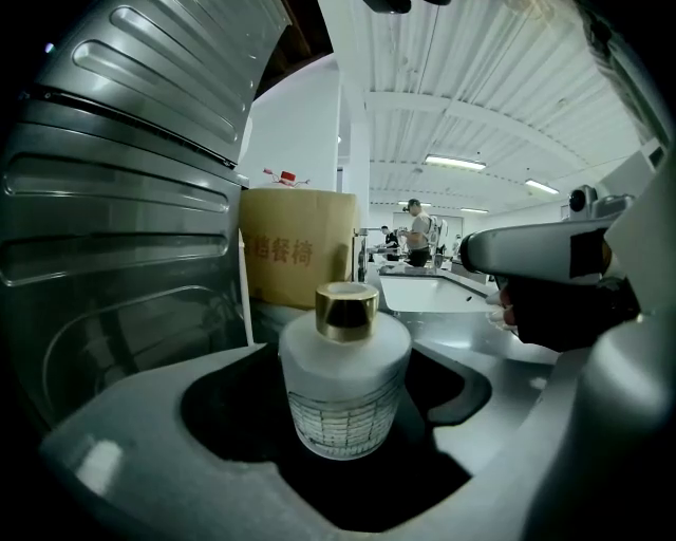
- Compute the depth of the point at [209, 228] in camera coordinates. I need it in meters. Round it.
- approx. 0.27m
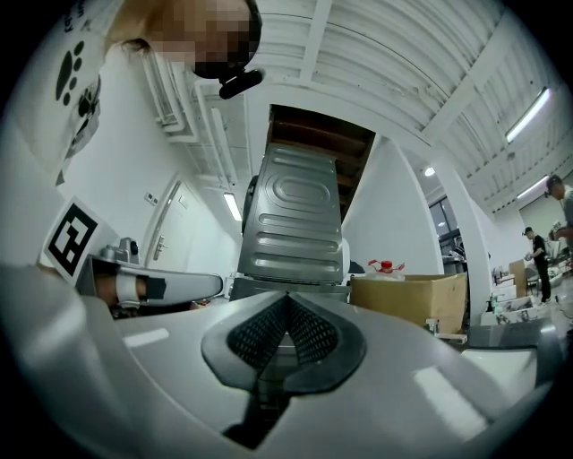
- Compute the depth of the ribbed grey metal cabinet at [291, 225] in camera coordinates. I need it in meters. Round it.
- approx. 0.63m
